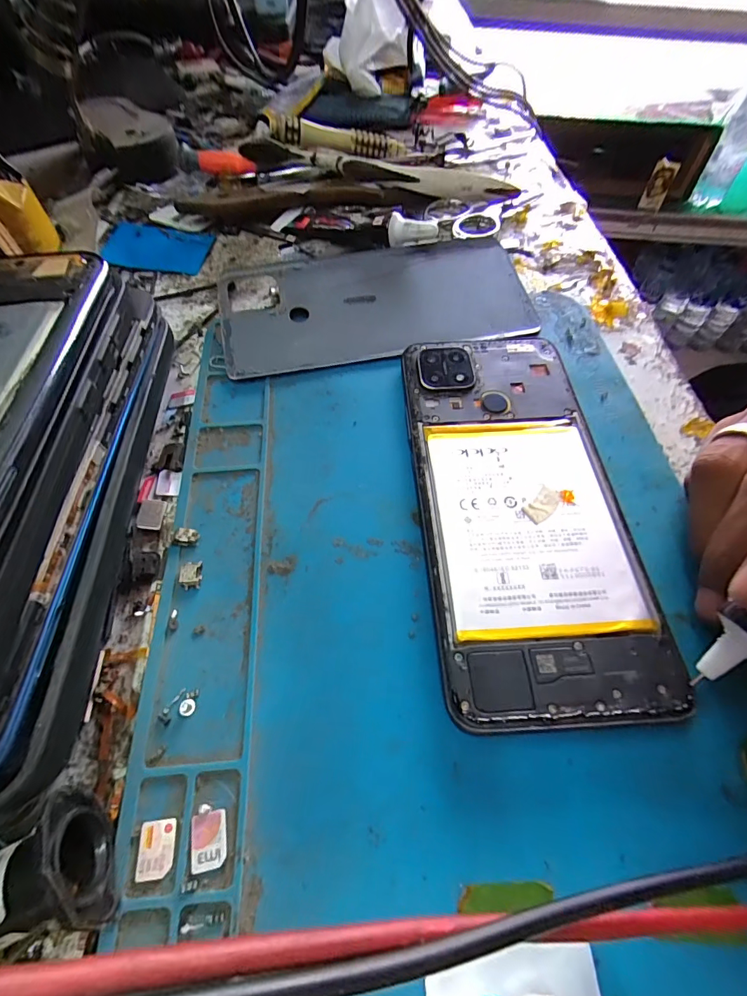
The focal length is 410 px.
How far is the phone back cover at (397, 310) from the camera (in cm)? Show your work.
Edges: (219, 328), (520, 280)
True span parallel to the image plane ≈ 15.7 cm
Apparent span = √((520 - 219)² + (328 - 280)²) = 305 px
Depth = focal length · true span / apparent span = 410 · 15.7 / 305 = 21.1 cm
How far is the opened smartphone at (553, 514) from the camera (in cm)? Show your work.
Edges: (520, 338), (573, 727)
True span parallel to the image plane ≈ 15.0 cm
Apparent span = √((573 - 520)² + (727 - 338)²) = 393 px
Depth = focal length · true span / apparent span = 410 · 15.0 / 393 = 15.6 cm
